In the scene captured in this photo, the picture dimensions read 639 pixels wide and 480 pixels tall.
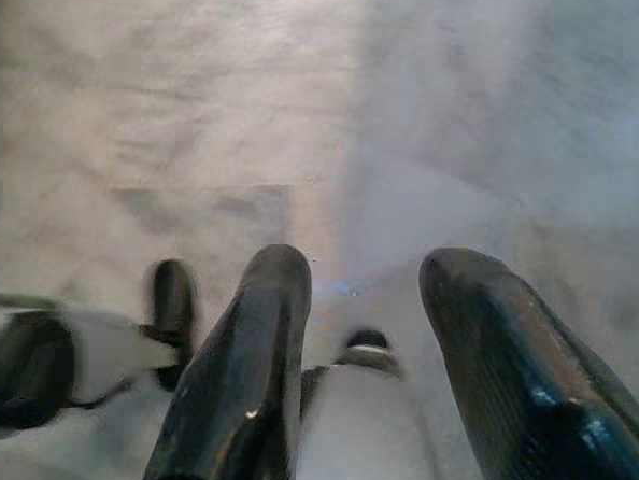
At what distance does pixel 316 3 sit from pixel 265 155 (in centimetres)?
23.9

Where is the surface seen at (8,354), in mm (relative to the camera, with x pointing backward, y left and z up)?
(-300, 219, -80)

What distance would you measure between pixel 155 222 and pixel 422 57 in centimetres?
46.7

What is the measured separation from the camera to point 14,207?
30.23 inches

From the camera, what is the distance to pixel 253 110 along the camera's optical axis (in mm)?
650

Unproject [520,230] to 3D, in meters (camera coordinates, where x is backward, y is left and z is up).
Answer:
(-0.604, -0.278, 0.013)

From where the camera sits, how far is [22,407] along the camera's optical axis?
0.297m

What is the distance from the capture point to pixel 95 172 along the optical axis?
2.307 feet

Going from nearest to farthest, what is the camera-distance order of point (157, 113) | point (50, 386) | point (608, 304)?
1. point (50, 386)
2. point (608, 304)
3. point (157, 113)

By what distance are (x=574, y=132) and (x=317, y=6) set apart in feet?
1.340

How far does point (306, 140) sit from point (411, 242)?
214 mm

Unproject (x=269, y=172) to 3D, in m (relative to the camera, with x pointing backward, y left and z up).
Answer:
(-0.645, 0.075, 0.100)

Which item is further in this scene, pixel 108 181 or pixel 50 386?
pixel 108 181

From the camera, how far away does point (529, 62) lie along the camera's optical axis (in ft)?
1.989

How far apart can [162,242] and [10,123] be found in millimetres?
456

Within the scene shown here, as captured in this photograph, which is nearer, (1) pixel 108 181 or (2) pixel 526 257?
(2) pixel 526 257

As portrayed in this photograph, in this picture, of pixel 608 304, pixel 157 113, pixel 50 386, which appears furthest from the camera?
pixel 157 113

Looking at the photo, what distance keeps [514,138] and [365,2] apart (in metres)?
0.293

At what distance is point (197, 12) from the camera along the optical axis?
0.669 m

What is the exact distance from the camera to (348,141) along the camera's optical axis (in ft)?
2.079

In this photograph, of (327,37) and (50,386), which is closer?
(50,386)

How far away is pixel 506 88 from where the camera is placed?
610 millimetres

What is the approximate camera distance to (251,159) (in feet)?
2.129
